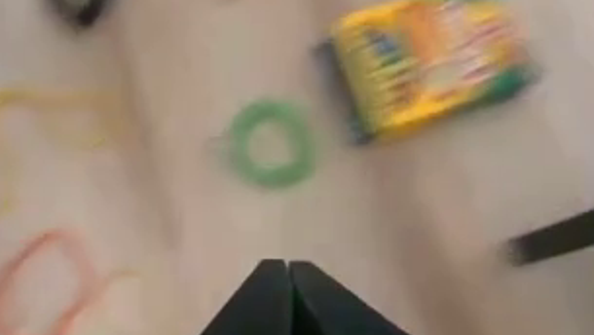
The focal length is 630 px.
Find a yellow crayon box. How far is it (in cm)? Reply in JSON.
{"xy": [421, 55], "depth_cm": 35.6}
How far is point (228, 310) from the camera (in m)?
0.084
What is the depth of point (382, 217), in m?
0.358
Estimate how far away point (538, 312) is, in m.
0.344
